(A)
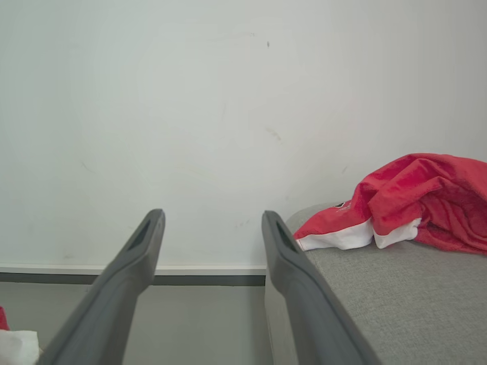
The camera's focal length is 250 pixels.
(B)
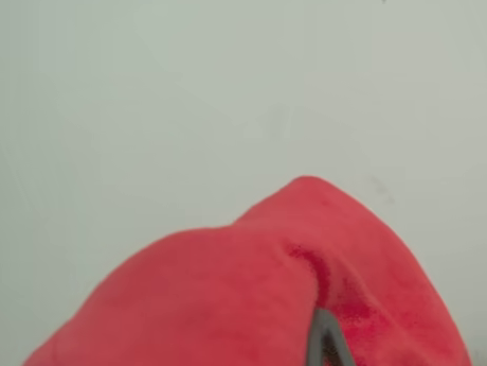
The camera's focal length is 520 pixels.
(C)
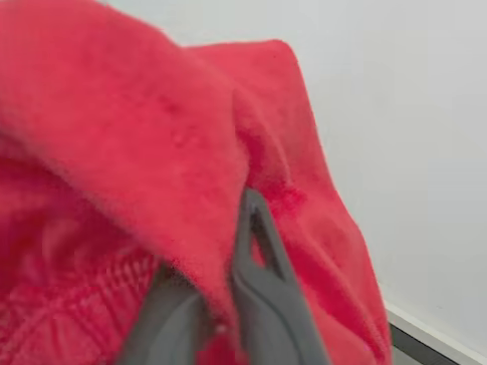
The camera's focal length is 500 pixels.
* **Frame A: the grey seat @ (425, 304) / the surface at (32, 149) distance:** 0.726 m.
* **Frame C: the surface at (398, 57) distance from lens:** 0.589 m.
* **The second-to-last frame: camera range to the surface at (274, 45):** 0.470 m.
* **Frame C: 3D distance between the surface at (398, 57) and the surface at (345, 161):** 0.165 m.
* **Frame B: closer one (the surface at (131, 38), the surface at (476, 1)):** The surface at (476, 1).
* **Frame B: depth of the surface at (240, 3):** 0.468 m.
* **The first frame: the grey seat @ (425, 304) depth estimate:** 0.240 m.
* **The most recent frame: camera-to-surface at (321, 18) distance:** 0.644 m.
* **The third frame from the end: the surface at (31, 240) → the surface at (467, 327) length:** 0.861 m.
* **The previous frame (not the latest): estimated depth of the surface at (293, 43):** 0.467 m.
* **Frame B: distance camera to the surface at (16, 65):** 0.521 m.
